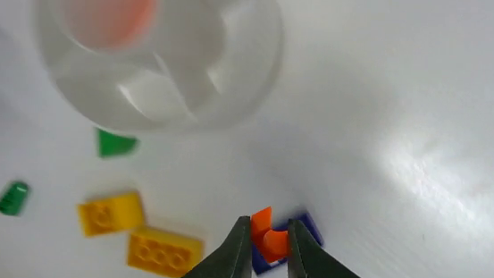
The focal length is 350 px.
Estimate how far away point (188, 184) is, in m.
0.31
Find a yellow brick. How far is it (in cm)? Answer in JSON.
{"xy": [160, 252], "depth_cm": 30.7}
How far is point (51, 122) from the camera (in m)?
0.34
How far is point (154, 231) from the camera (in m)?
0.32
